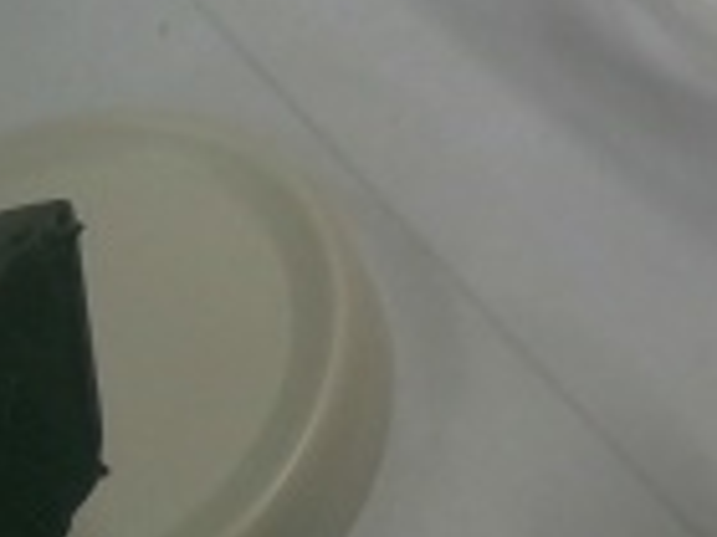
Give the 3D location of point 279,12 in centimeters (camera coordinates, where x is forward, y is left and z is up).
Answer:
(21.1, 1.4, 4.8)

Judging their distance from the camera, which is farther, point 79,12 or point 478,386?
point 79,12

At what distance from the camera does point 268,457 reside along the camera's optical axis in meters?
0.143

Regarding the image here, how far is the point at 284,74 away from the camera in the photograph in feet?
0.665

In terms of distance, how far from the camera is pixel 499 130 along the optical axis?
0.615 ft

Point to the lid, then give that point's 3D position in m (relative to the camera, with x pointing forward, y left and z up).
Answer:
(151, 386), at (0.152, 0.026, -0.015)

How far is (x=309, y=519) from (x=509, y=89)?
8.4 cm

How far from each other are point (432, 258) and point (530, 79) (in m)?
0.040

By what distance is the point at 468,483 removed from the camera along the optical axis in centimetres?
15.7

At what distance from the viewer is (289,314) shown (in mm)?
155

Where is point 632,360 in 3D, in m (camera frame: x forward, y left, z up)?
(0.161, -0.041, -0.014)

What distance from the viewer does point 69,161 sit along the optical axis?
0.574ft

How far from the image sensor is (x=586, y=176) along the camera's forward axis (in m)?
0.180

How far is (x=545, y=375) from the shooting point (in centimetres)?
16.3

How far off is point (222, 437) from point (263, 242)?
0.030 m

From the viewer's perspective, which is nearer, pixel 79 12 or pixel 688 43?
pixel 688 43

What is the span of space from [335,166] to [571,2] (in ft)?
0.179

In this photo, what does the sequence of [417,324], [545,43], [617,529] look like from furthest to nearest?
[545,43], [417,324], [617,529]
